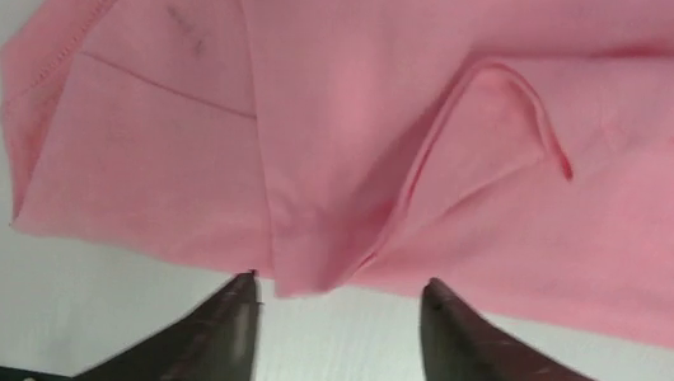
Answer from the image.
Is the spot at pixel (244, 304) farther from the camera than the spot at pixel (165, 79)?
no
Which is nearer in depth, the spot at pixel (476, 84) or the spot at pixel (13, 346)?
The spot at pixel (476, 84) is nearer the lens.
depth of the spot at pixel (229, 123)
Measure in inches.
7.6 inches or so.
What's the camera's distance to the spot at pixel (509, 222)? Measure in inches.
The depth is 8.1 inches.
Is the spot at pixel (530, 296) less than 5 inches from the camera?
no
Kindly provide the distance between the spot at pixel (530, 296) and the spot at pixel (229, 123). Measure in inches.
roughly 5.3 inches
